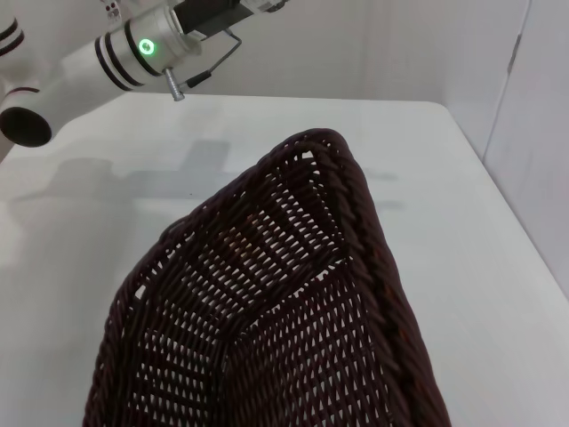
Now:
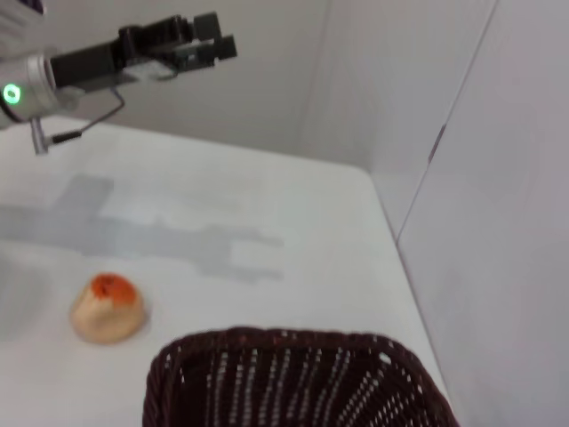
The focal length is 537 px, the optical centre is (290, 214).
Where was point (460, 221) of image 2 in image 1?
[550, 119]
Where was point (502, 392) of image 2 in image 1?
out of view
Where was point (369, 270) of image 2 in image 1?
[460, 188]
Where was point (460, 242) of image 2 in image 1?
[553, 138]
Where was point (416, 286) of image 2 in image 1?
[510, 195]
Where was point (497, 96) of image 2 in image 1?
out of view
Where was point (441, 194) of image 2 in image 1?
[526, 99]
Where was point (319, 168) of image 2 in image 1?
[393, 106]
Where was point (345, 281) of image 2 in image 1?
[438, 199]
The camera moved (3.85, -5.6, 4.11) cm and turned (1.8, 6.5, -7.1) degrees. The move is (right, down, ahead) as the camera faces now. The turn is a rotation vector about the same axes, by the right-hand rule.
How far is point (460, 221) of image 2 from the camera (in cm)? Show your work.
Match in image 1: (550, 119)
Lens distortion: small
Without the rotation = (550, 119) rotated by (-1.8, -6.5, 7.1) degrees = (486, 168)
Shift in y = 168 - 221 = -53 px
Pixels from centre = 168 - 214 = -46 px
Depth = (focal length * move down - pixels from centre * move ahead) / shift = (537 * (-5.6) - (-46) * 4.11) / (-53) = (-3007.2 - (-189.06)) / (-53) = -2818.14 / (-53) = 53.2 cm
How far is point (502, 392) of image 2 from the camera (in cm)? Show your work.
Match in image 1: out of view, so can't triangulate
Estimated depth: about 43.2 cm
